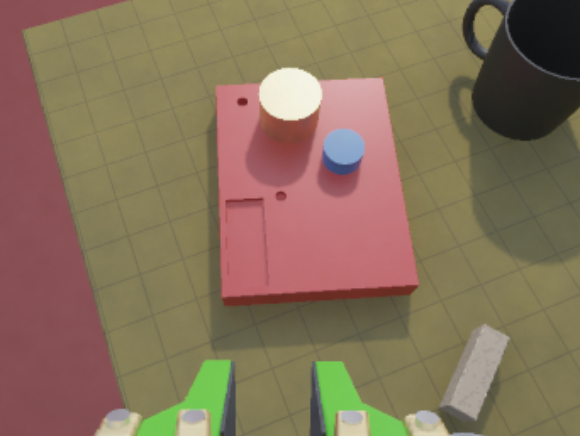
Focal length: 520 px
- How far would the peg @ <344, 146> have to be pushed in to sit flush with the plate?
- roughly 1.7 cm
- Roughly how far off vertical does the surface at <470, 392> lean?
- roughly 90°
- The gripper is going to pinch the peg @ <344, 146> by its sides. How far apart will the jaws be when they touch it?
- roughly 3.4 cm
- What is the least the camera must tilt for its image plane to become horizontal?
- roughly 24°
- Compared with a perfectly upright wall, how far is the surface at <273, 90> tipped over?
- roughly 90°
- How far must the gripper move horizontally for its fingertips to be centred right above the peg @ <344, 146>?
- roughly 22.3 cm
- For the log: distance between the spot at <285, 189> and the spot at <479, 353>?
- roughly 19.3 cm
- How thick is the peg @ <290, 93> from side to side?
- roughly 5.1 cm
